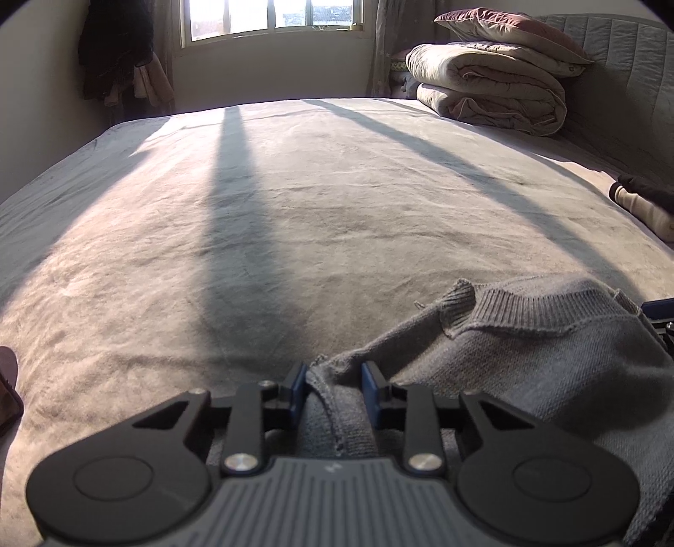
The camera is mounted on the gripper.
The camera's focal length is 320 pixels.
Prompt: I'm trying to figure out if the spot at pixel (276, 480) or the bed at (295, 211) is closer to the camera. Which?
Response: the spot at pixel (276, 480)

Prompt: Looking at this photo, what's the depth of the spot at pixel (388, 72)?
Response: approx. 176.4 centimeters

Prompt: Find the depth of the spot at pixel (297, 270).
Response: approx. 22.3 centimeters

